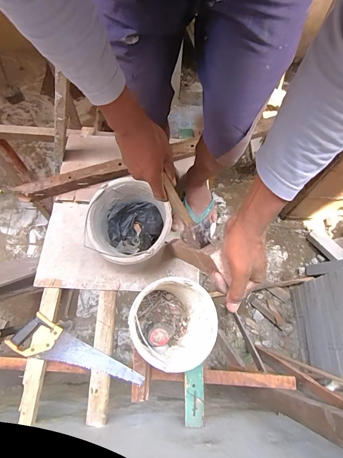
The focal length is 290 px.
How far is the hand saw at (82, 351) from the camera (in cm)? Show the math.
Edge pixels: (32, 320), (141, 385)
Real span ≈ 37.7 cm
Span in pixels = √((141 − 32)² + (385 − 320)²) = 127 px
Distance from the camera = focal length × real span / span in pixels = 290 × 37.7 / 127 = 86.1 cm
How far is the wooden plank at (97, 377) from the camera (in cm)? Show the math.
Edge pixels: (108, 291), (96, 427)
Real span ≈ 41.5 cm
Span in pixels = √((108 − 96)² + (427 − 291)²) = 137 px
Distance from the camera = focal length × real span / span in pixels = 290 × 41.5 / 137 = 87.8 cm
